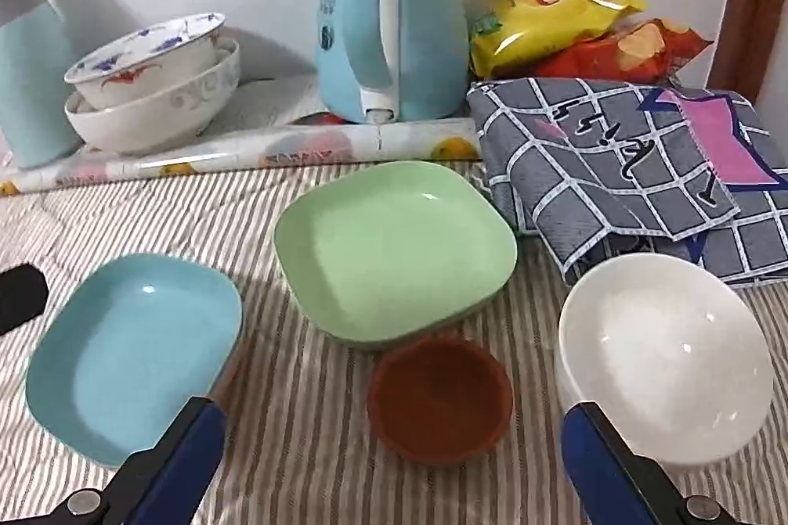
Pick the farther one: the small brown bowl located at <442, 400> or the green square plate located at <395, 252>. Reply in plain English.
I'd go with the green square plate.
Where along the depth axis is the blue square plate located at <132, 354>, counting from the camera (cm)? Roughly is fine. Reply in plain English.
The depth is 28 cm.
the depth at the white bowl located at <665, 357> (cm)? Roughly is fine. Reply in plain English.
About 24 cm.
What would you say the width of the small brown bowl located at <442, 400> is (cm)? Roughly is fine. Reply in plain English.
Roughly 7 cm.
